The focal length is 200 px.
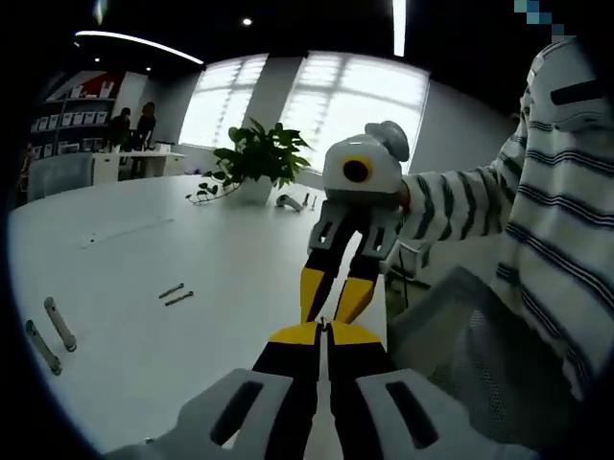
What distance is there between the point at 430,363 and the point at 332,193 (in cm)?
25.1

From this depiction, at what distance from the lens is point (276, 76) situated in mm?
2210

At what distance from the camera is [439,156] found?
1945 mm

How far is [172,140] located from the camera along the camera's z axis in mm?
3009

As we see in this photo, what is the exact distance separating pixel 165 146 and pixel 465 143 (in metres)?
4.539

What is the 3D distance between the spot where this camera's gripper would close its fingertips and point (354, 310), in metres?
0.033

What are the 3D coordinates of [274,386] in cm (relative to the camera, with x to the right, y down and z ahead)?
(-1.5, 4.9, 5.1)

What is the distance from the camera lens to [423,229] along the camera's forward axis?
0.257 metres

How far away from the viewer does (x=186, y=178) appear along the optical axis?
3.116ft

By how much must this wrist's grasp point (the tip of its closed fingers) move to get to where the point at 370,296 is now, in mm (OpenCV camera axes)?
(35, -10, 35)

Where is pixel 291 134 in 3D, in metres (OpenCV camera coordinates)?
(-0.119, -0.405, 0.751)

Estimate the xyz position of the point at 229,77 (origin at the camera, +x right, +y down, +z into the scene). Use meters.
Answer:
(-1.574, -2.729, 2.476)

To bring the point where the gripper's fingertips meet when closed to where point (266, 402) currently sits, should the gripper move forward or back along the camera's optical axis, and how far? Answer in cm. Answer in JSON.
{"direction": "back", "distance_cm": 7.2}

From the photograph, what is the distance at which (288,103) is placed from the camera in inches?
90.57

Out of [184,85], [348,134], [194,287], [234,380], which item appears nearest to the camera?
[234,380]

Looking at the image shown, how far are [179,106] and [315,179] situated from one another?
11.454ft

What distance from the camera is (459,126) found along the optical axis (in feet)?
5.777

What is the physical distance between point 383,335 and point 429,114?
2.518m

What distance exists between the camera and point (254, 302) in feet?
0.956

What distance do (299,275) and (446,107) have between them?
2619 mm

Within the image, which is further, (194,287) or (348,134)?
(348,134)

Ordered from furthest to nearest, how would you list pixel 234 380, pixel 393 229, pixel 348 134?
pixel 348 134 > pixel 393 229 > pixel 234 380

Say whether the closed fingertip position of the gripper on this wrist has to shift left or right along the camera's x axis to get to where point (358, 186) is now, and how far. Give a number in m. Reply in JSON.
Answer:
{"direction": "right", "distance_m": 0.031}

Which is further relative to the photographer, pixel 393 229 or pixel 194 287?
pixel 194 287

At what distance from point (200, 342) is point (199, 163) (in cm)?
362.0

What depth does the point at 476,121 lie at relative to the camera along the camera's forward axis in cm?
166.1

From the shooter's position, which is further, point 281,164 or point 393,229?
point 281,164
